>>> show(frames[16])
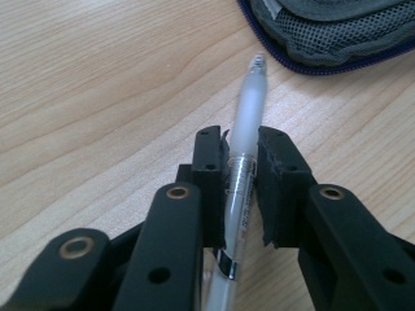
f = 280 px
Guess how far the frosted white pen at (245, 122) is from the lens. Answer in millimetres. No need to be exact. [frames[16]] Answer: 105
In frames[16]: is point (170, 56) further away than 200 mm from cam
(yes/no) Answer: no
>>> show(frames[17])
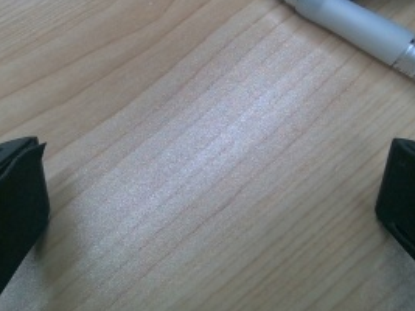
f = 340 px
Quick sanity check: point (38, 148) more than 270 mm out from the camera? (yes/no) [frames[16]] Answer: no
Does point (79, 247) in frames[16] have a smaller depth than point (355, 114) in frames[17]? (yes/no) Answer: yes
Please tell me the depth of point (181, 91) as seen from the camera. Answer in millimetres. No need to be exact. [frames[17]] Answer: 113
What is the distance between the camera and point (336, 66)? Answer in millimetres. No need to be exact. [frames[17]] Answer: 120
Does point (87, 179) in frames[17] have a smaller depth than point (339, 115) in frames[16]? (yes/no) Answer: yes
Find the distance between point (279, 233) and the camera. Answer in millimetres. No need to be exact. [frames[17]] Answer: 97
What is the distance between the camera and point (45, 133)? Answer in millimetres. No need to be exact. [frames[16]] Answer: 121
